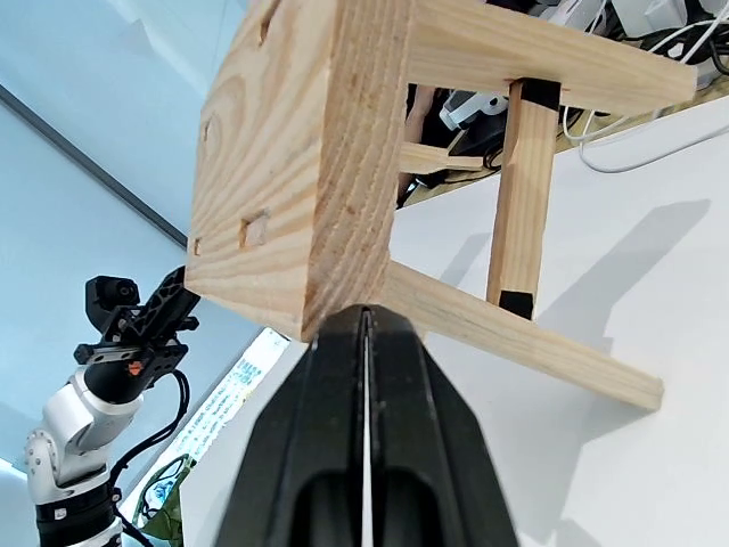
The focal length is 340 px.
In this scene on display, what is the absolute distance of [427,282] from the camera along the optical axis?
133 mm

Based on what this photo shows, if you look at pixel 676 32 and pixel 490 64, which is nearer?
pixel 490 64

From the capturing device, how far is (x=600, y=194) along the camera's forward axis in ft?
1.179

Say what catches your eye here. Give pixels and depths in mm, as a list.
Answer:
- crossbar (518,201): 169 mm

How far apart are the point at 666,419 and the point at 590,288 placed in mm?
124

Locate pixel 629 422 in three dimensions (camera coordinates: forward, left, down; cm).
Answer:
(21.2, -16.3, 7.9)

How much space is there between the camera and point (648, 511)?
0.588 ft

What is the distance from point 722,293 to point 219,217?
311 millimetres

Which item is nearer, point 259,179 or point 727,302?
point 259,179

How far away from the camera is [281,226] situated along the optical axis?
0.369 ft

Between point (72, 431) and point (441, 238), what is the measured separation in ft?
1.614

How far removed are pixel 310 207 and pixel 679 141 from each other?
41.0cm

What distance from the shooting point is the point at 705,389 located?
0.640 ft

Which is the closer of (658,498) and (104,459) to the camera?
(658,498)

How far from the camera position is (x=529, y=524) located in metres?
0.215

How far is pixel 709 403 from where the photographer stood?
0.623ft

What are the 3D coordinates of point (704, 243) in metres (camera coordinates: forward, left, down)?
(0.250, -0.248, -0.036)

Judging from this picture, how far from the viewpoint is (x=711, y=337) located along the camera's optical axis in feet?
0.686
